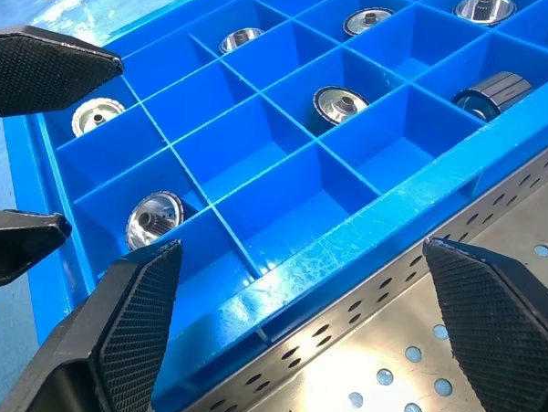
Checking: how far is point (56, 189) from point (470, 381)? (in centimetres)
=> Taking depth into account, point (56, 189) and point (470, 381) are 18.9 cm apart.
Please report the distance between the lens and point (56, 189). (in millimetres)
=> Point (56, 189) lies at roughly 179 mm from the camera.
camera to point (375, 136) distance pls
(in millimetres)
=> The camera sees point (375, 136) at a depth of 193 mm.
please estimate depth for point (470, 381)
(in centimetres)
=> The depth of point (470, 381) is 8.4 cm.
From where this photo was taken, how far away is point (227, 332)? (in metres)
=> Point (227, 332) is at a depth of 0.106 m.
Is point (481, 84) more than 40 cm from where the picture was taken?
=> No
